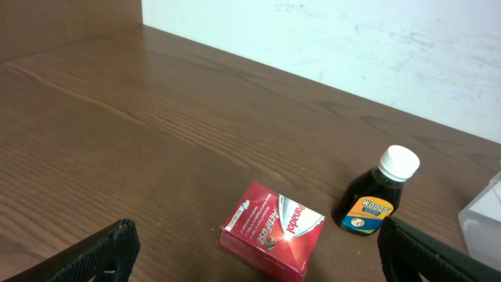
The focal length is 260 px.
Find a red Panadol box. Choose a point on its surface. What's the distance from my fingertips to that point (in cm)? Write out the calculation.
Where the fingertips would meet: at (250, 231), depth ~ 9.5 cm
Red Panadol box: at (272, 229), depth ~ 24.1 cm
Ahead = object depth - fingertip depth = 24.1 - 9.5 = 14.6 cm
Right of the fingertips ~ 2.0 cm
Down from the fingertips ~ 5.0 cm
Straight-line distance = sqrt(ahead**2 + right**2 + down**2) = sqrt(14.6**2 + 2.0**2 + 5.0**2) = 15.6 cm
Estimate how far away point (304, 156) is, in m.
0.39
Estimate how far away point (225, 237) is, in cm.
23.9
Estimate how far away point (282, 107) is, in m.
0.48
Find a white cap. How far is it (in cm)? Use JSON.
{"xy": [400, 163], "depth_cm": 23.1}
